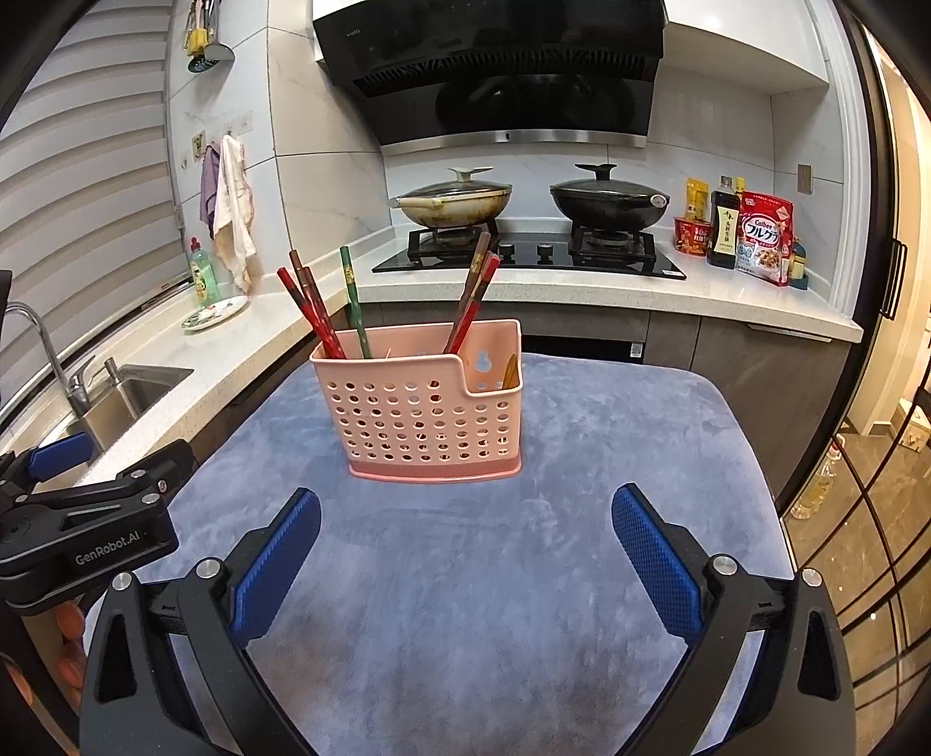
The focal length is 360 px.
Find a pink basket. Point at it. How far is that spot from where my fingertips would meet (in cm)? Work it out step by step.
Where the fingertips would meet: at (470, 490), depth ≈ 12.9 cm
Pink basket: at (418, 416), depth ≈ 32.1 cm
Forward = object depth - fingertip depth = 32.1 - 12.9 = 19.2 cm
Right of the fingertips ≈ -4.5 cm
Down from the fingertips ≈ -1.4 cm
Distance = √(forward² + right² + down²) = √(19.2² + (-4.5)² + (-1.4)²) = 19.8 cm
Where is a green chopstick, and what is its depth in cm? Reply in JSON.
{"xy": [347, 274], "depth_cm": 32.3}
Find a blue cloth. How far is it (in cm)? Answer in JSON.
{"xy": [489, 618], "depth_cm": 24.1}
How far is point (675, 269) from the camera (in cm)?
72.0
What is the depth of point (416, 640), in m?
0.228
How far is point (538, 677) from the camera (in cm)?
19.6
